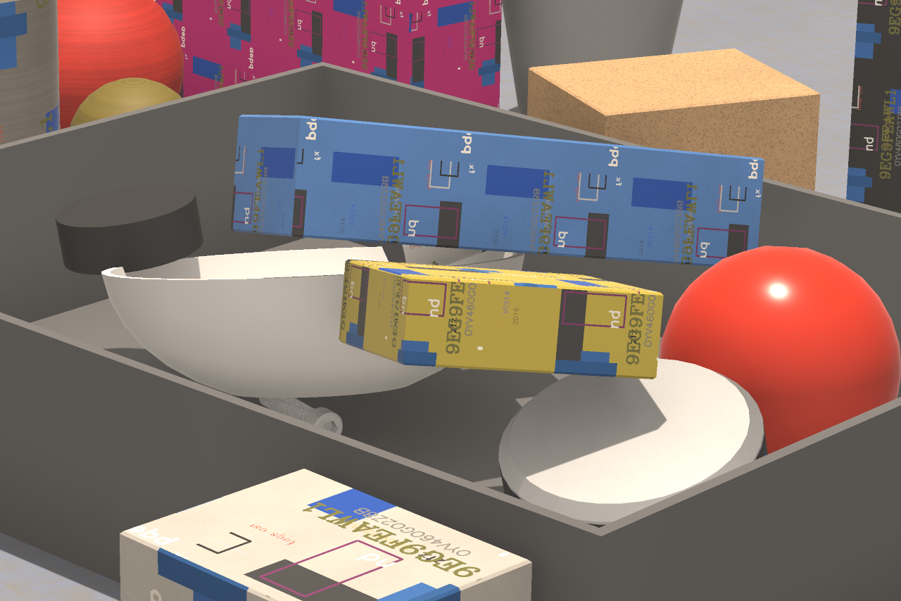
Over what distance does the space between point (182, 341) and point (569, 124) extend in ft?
0.814

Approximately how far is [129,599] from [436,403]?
28.4 cm

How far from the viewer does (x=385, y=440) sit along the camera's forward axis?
45.75 inches

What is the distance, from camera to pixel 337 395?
113.6 cm

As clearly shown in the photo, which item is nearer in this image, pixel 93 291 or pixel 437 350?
pixel 437 350

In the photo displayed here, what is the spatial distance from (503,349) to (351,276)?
74 millimetres

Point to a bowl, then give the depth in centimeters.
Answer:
(262, 321), 109.8 centimeters

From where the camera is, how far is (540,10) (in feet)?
4.894

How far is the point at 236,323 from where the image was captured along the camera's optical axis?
1.101 metres

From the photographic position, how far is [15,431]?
3.506 ft

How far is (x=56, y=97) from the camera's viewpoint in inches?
52.25

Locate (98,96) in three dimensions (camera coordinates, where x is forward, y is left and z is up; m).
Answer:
(1.396, 0.148, 0.086)

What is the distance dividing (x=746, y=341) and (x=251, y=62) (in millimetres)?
508

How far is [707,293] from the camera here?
1.103m

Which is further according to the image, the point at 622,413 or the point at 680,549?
the point at 622,413

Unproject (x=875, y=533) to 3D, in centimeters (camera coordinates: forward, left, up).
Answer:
(100.8, -12.9, -7.1)

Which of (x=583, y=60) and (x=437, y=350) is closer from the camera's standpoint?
(x=437, y=350)

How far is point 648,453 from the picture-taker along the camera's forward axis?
104.1 cm
